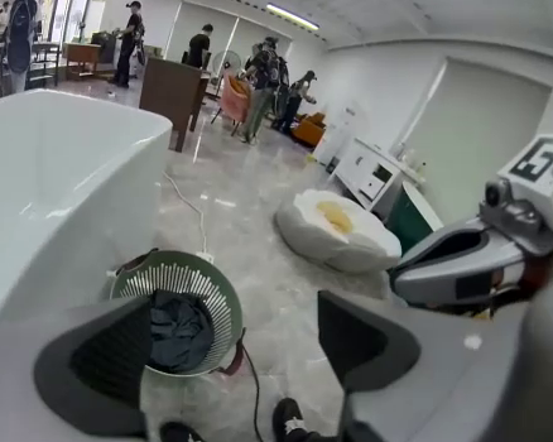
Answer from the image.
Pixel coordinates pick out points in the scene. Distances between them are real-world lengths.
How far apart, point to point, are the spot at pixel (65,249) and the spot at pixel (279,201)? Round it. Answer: 1.6 m
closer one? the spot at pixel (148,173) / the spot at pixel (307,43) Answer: the spot at pixel (148,173)
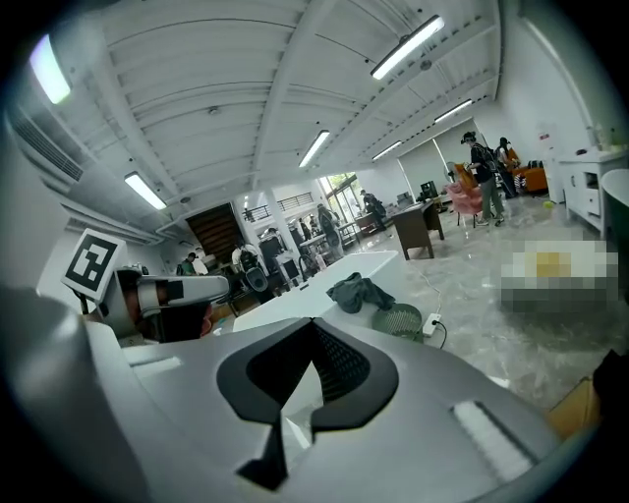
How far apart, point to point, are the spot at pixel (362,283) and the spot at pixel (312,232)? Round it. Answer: 3.9 m
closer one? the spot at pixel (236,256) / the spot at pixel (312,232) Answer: the spot at pixel (236,256)
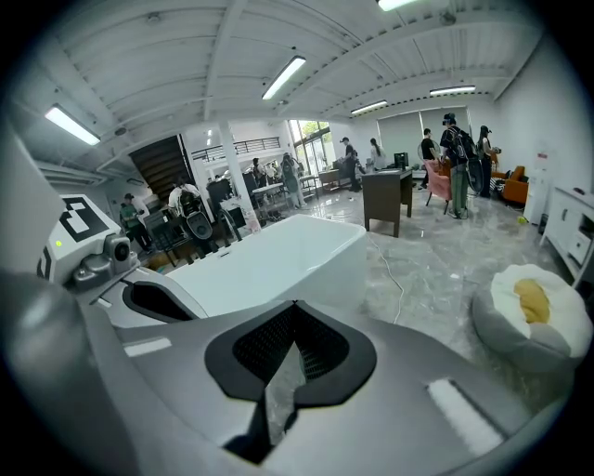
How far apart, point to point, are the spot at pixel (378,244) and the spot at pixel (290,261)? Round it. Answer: 1.0 m
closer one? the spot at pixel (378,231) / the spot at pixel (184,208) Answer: the spot at pixel (378,231)
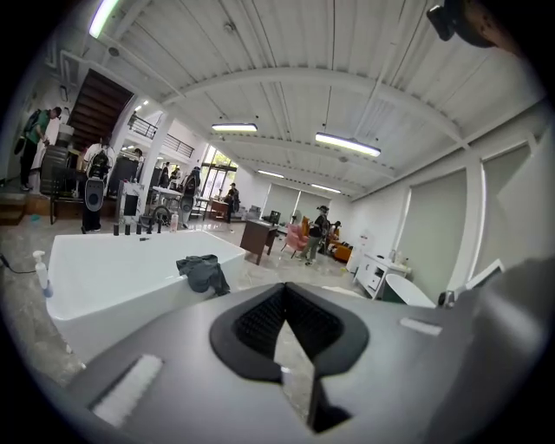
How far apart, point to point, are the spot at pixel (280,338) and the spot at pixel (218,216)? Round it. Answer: 4.8 m
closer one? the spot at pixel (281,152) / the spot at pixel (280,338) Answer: the spot at pixel (280,338)
